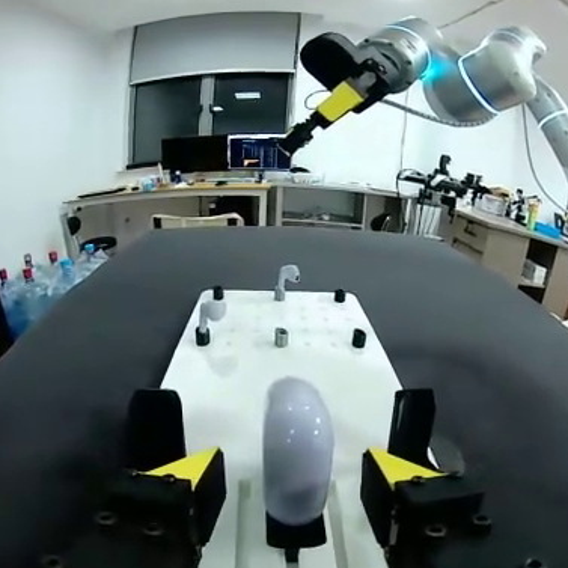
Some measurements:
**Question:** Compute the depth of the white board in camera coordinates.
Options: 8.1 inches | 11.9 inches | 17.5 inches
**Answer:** 8.1 inches

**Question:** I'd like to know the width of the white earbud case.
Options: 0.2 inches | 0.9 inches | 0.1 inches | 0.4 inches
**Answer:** 0.9 inches

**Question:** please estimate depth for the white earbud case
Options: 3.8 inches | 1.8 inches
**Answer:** 3.8 inches

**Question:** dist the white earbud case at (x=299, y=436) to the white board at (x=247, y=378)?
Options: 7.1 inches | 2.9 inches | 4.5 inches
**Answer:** 4.5 inches

